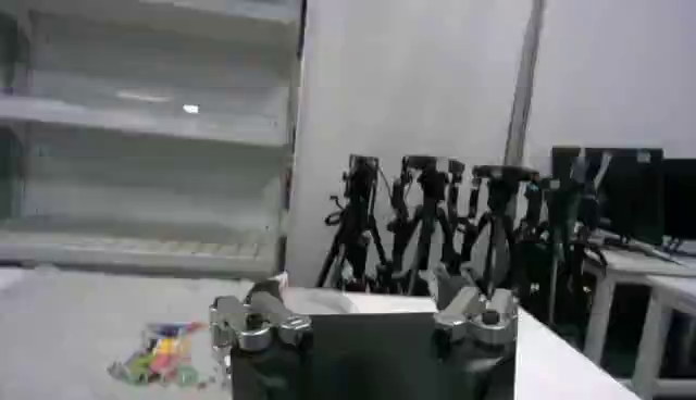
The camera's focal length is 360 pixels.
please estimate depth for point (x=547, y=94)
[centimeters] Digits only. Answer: 174.9
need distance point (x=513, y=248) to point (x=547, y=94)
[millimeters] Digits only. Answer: 911
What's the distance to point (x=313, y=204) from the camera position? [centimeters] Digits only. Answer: 162.3
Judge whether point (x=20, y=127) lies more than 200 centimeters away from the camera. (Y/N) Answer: N
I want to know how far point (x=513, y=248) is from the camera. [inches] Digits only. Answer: 51.2
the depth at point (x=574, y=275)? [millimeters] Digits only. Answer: 1301
